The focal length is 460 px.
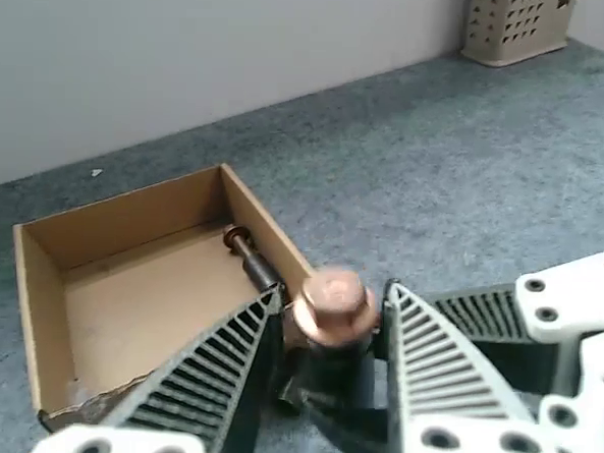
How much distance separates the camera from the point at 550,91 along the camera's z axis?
1.784 feet

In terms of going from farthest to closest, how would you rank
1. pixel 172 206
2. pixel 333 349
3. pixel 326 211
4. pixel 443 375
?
pixel 326 211
pixel 172 206
pixel 333 349
pixel 443 375

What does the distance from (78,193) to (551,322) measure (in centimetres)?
41.2

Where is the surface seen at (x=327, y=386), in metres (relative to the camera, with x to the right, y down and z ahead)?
(0.007, 0.044, 0.127)

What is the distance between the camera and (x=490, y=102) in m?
0.528

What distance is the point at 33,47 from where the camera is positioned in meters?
0.394

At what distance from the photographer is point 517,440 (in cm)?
7.4

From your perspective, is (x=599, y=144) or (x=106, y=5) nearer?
(x=106, y=5)

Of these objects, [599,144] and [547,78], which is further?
[547,78]

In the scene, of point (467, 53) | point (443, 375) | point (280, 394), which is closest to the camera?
point (443, 375)

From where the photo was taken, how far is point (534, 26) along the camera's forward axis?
23.12 inches

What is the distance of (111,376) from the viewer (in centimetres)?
27.8

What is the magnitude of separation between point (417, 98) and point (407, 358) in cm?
50.1

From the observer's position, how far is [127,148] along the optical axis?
0.482m

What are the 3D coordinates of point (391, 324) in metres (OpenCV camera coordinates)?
(0.021, 0.022, 0.105)

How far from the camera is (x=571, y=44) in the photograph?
2.134ft

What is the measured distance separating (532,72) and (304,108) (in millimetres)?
302

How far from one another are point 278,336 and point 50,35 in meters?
0.392

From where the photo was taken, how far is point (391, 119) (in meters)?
0.508

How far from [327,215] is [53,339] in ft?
0.705

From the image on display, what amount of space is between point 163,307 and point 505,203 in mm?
286

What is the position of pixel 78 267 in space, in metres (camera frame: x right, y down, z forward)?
(-0.167, 0.031, 0.349)

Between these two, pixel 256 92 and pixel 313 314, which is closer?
pixel 313 314
